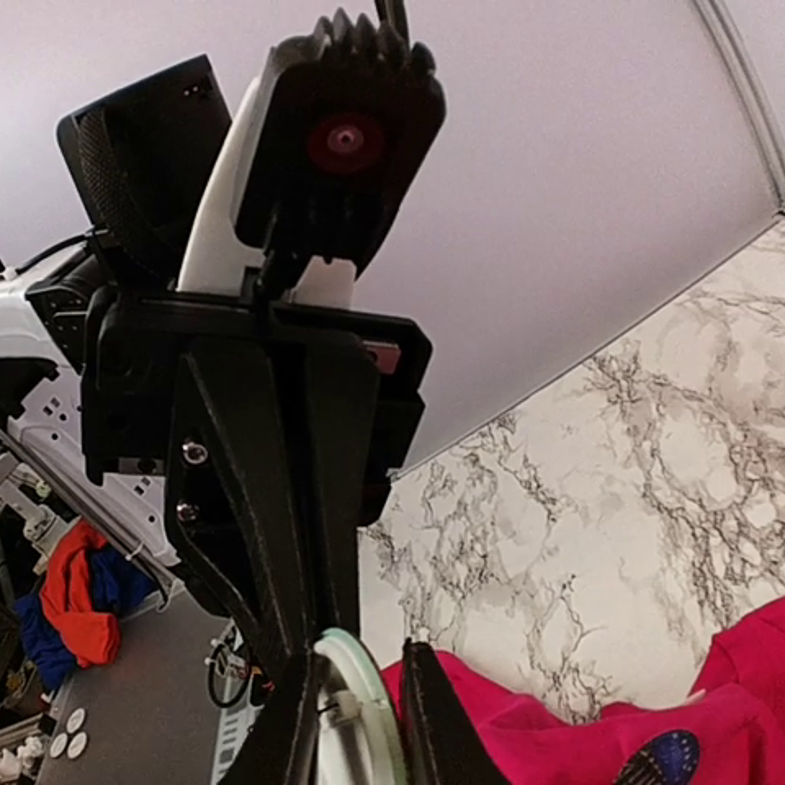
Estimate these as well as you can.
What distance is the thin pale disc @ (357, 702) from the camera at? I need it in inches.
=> 3.2
